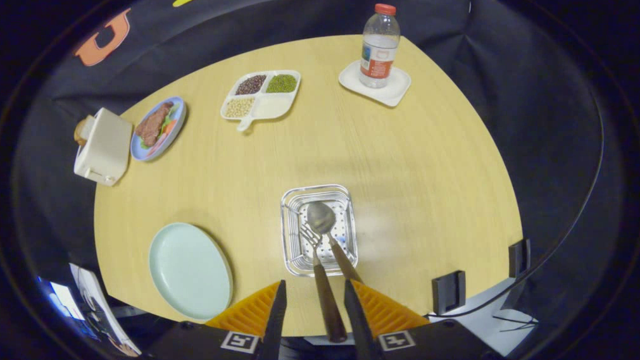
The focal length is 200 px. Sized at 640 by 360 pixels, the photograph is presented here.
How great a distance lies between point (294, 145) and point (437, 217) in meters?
0.273

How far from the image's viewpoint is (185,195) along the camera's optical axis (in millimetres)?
331

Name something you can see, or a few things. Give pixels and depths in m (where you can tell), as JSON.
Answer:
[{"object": "fork", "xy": [324, 293]}, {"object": "wire cutlery holder", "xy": [289, 242]}, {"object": "table", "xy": [416, 166], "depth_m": 0.311}, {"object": "spoon", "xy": [322, 218]}, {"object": "white coaster", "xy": [397, 90], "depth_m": 0.359}, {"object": "pale green plate", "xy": [188, 271], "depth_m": 0.272}]

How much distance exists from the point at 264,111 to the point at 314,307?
0.403 metres

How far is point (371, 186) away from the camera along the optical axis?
30.7 cm

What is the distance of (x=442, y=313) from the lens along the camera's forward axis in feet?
0.639

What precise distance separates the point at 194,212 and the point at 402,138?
401 mm

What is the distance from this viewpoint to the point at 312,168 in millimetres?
329

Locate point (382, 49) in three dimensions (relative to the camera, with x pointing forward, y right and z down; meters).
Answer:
(0.262, 0.102, -0.256)

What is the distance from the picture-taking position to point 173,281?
26.2cm

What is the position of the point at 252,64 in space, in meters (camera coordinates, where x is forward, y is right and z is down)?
(0.451, -0.183, -0.369)

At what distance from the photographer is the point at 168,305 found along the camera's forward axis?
9.85 inches

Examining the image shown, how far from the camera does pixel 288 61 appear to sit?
436mm

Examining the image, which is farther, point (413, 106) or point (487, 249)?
point (413, 106)

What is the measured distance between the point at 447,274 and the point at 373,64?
42.0 centimetres

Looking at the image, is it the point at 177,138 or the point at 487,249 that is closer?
the point at 487,249

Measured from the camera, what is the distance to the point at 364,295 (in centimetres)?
10.5
